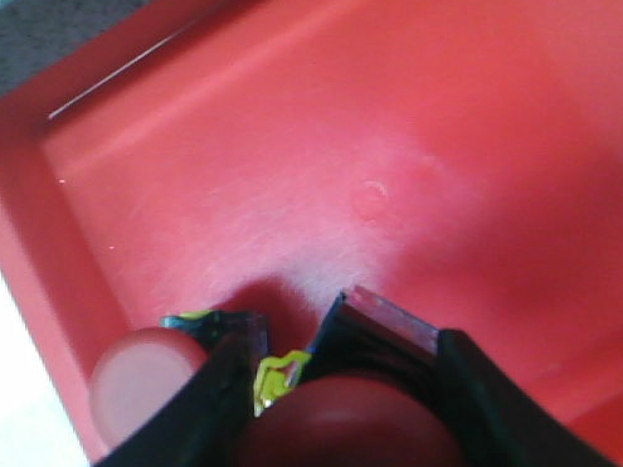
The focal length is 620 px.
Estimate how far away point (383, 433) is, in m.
0.090
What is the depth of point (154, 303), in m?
0.258
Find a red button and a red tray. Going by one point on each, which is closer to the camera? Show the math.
Red button: at (346, 448), depth ≈ 9.0 cm
Red tray: at (472, 115), depth ≈ 24.4 cm
Compare the depths: 9.0 < 24.4
Closer to the camera: red button
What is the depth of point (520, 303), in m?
0.235
